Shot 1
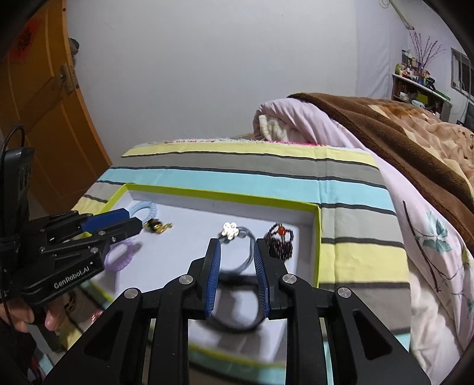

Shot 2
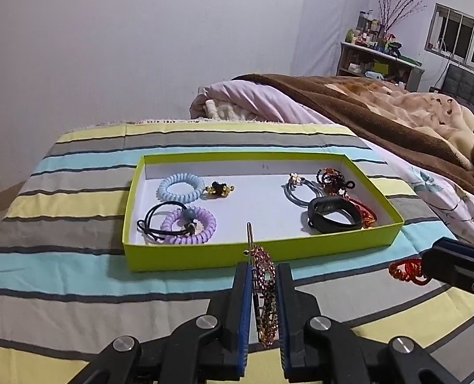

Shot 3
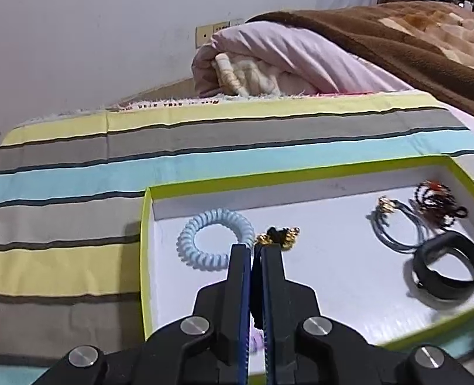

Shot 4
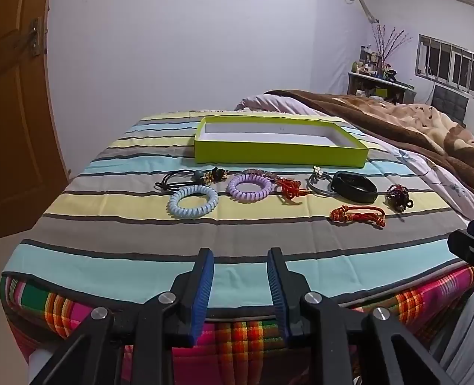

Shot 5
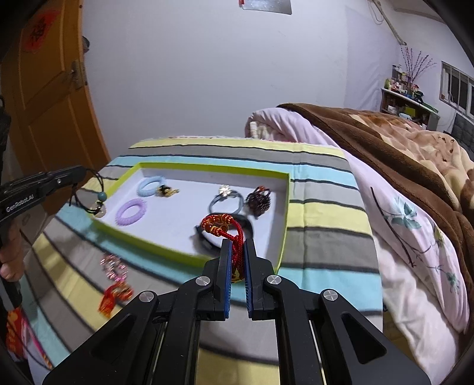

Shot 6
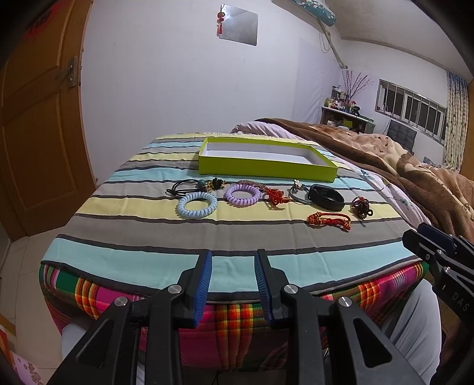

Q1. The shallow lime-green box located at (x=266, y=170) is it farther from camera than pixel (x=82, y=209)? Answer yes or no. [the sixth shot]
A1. Yes

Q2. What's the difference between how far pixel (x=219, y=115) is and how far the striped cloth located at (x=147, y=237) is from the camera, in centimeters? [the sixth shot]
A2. 123.9

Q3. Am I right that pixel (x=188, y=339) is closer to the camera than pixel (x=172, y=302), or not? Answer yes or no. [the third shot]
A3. Yes

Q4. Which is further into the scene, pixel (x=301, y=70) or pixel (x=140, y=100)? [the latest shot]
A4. pixel (x=301, y=70)

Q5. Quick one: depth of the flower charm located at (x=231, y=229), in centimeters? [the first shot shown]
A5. 18.8

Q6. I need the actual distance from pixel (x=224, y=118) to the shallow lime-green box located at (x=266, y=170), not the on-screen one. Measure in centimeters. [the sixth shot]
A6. 135.6

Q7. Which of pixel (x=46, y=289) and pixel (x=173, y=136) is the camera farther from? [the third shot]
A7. pixel (x=173, y=136)

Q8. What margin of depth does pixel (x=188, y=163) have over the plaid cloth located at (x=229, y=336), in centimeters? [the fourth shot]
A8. 20.8

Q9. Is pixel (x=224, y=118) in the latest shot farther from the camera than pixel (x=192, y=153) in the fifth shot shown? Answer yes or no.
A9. Yes

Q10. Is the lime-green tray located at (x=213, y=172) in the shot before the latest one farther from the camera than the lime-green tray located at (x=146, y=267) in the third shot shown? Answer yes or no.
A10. Yes

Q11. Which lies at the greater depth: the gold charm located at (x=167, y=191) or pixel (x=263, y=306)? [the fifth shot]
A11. gold charm located at (x=167, y=191)

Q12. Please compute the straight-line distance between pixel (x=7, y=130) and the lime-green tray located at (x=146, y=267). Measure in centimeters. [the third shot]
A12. 114.8

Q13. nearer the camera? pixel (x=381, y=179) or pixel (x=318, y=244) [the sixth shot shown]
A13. pixel (x=318, y=244)

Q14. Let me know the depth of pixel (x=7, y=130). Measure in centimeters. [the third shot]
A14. 105.5

